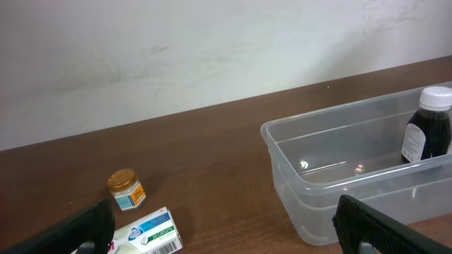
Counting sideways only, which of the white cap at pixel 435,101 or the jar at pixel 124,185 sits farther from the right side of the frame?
the jar

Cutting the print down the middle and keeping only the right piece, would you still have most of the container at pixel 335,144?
yes

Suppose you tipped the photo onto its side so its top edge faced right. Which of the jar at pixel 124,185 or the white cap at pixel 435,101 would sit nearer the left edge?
the jar

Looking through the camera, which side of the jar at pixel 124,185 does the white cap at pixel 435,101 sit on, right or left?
right

